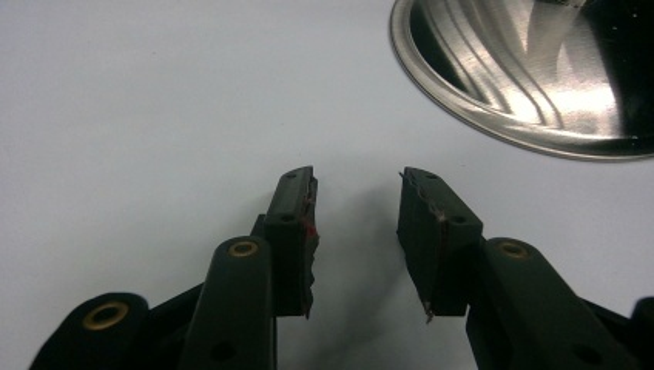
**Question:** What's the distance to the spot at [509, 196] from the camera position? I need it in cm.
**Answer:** 11.2 centimeters

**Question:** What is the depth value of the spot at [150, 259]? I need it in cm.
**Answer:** 10.5 centimeters

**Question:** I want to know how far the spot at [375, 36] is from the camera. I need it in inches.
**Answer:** 6.2 inches

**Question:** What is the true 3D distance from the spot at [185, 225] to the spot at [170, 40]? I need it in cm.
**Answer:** 10.3 centimeters

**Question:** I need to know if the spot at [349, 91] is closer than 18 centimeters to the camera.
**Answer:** yep

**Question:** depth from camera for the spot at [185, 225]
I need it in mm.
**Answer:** 111 millimeters

